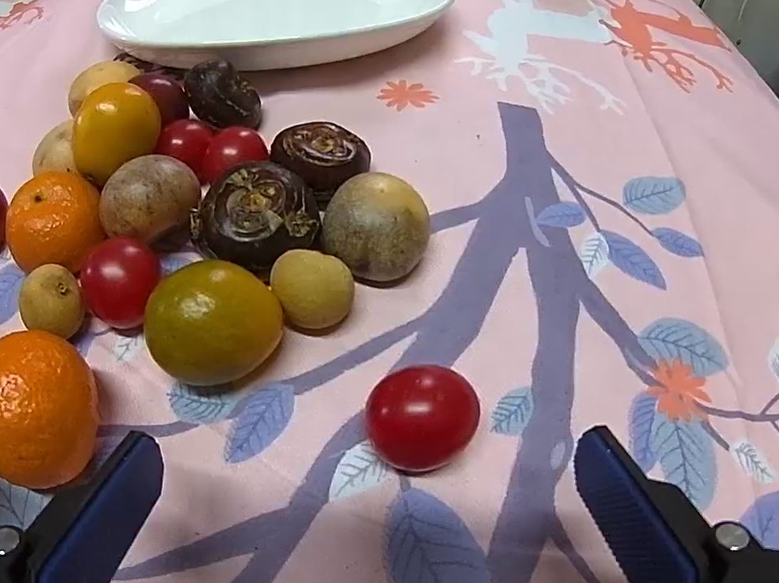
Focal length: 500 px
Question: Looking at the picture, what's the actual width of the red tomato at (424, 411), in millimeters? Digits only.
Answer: 31

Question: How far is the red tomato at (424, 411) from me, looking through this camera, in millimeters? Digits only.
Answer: 128

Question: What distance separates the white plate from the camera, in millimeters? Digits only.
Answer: 331

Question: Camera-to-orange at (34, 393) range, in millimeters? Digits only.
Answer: 108

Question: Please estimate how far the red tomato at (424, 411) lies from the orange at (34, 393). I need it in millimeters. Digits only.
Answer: 105

